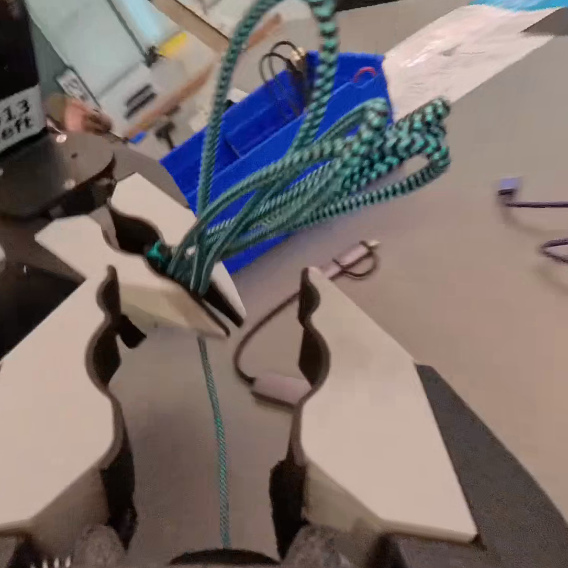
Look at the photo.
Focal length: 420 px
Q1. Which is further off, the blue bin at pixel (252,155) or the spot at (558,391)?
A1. blue bin at pixel (252,155)

